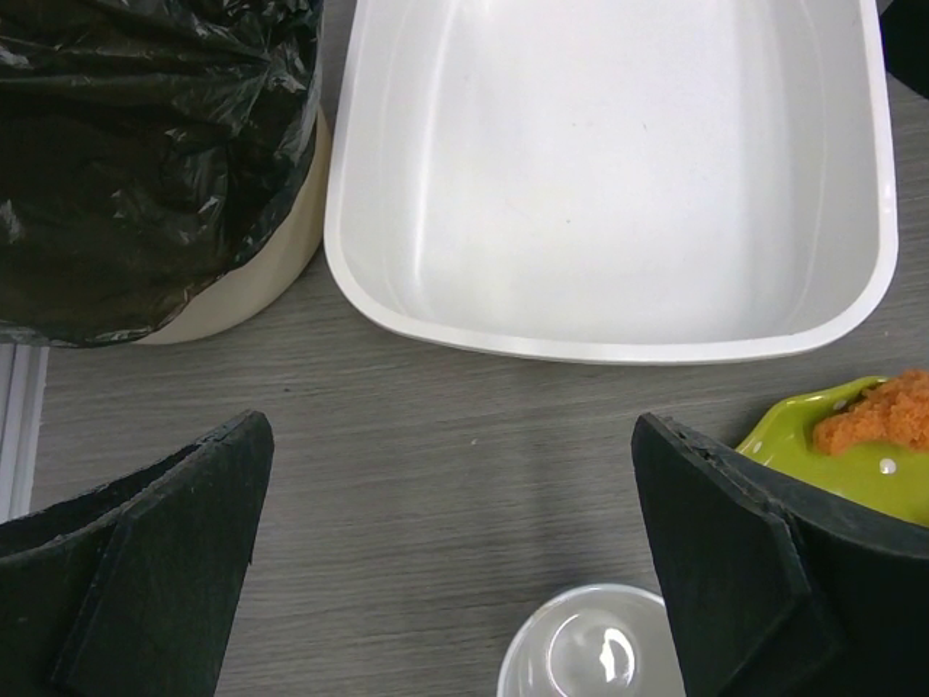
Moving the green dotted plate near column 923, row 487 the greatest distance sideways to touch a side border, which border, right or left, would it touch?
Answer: left
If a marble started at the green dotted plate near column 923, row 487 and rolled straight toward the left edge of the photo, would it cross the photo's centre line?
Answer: yes
